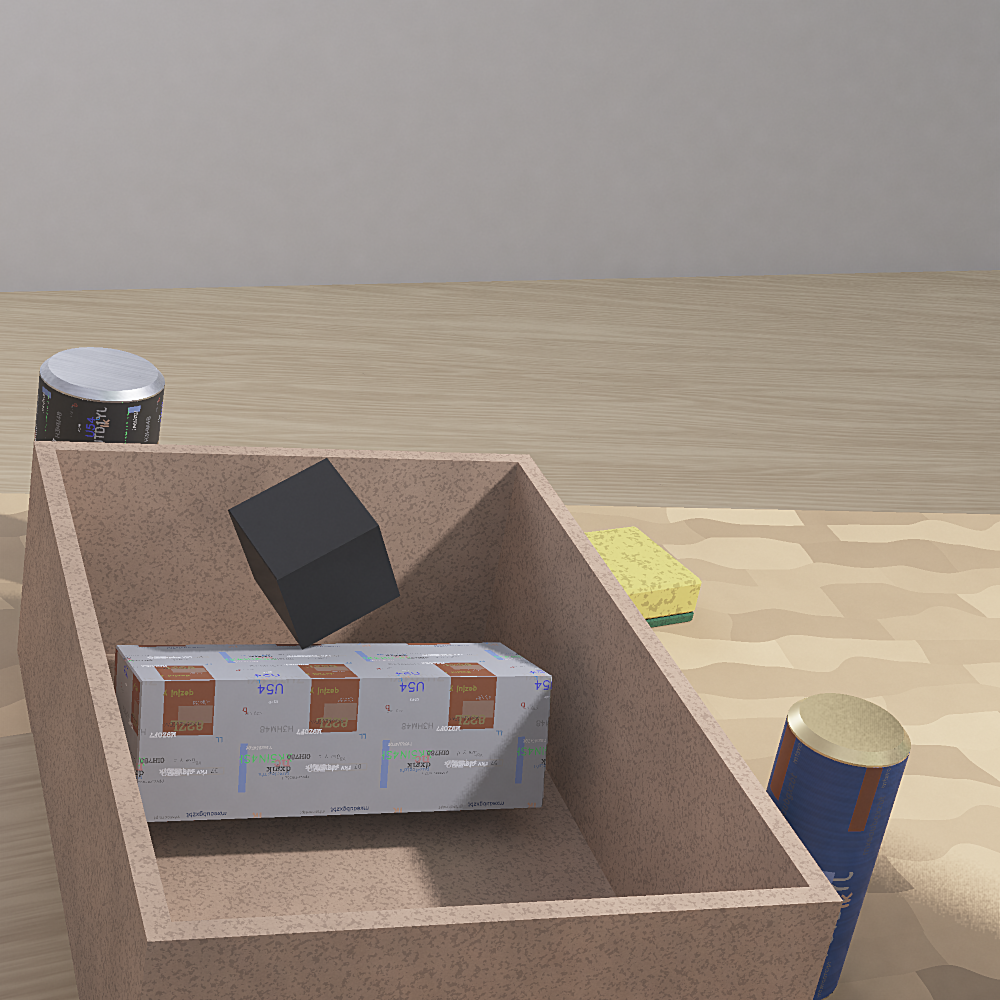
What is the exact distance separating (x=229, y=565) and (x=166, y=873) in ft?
0.657

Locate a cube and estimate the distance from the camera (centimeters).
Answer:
[315, 552], 90.4 centimeters

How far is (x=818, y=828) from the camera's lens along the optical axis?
82.4 centimetres

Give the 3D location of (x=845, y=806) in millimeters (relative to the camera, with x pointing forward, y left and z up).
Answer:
(817, -143, -127)

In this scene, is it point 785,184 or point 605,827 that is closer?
point 605,827

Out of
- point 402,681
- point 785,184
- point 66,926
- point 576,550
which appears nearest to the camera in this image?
point 66,926

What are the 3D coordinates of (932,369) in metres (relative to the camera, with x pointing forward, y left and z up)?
(3.698, -0.811, 0.245)

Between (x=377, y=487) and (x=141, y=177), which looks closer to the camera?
(x=377, y=487)

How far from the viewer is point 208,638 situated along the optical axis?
1038 millimetres

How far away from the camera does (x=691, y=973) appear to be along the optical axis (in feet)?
2.399

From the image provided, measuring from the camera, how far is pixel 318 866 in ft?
2.931

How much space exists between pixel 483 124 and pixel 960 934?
2.762m

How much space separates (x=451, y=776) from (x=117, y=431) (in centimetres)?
27.5

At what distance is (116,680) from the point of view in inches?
35.97

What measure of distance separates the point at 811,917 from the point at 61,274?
8.957 feet

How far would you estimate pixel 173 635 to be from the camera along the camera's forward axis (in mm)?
1031

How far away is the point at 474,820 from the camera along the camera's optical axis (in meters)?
0.947

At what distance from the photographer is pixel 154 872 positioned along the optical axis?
0.681m
